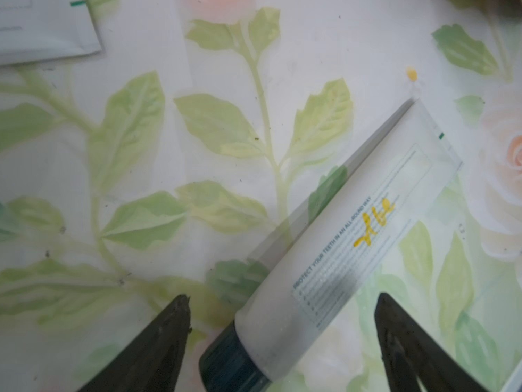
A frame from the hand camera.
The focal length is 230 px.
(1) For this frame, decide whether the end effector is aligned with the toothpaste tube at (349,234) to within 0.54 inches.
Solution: no
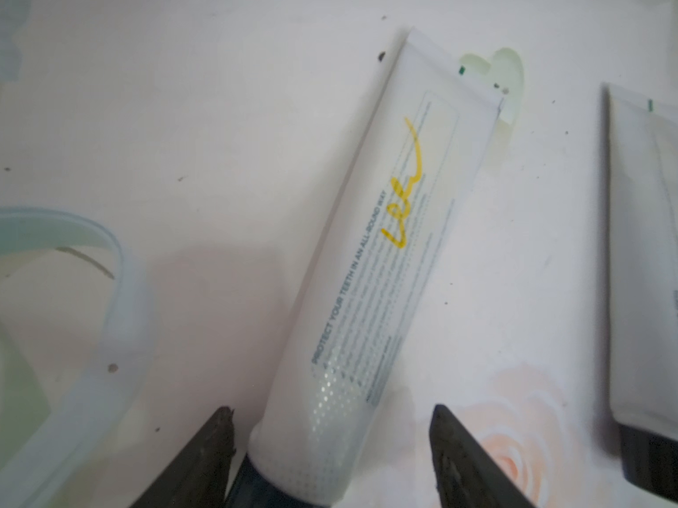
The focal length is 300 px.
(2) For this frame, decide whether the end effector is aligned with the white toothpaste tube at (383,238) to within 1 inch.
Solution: no
